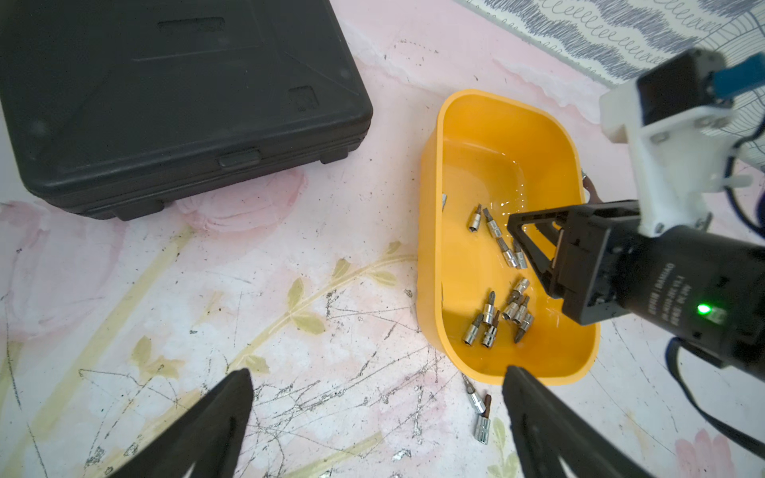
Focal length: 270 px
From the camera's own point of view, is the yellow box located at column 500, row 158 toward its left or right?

right

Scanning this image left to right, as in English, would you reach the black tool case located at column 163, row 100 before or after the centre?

before

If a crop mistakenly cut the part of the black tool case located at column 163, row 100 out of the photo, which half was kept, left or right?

right

